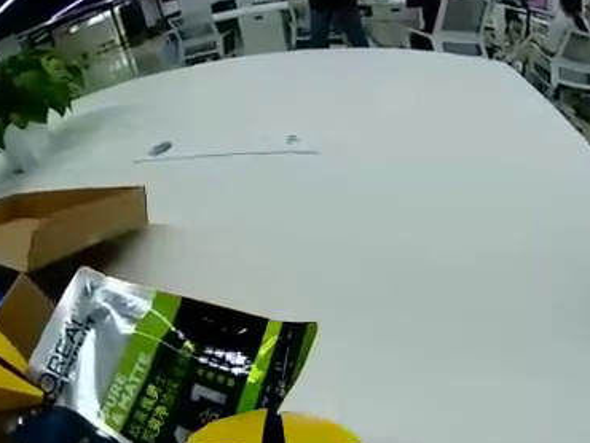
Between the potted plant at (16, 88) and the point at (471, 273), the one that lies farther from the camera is the potted plant at (16, 88).
